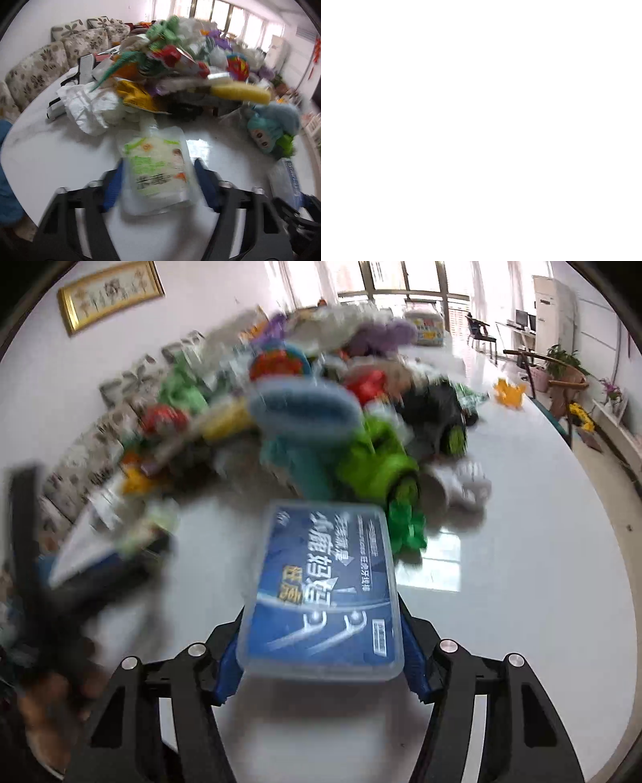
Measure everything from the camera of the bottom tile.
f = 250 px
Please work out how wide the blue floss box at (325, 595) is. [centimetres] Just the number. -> 5.3
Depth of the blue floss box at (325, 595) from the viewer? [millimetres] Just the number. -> 89
